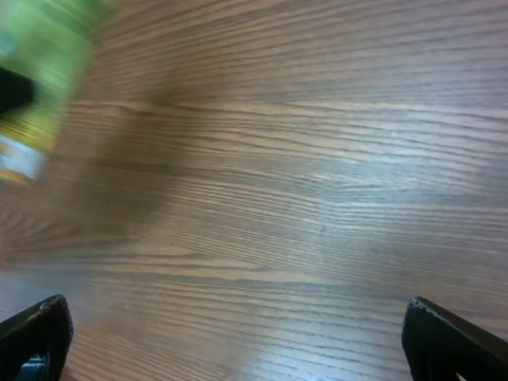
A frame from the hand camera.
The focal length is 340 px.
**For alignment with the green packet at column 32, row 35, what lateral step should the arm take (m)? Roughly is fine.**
left by 0.12 metres

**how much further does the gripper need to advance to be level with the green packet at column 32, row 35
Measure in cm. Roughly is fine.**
~14 centimetres

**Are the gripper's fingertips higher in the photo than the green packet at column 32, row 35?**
no

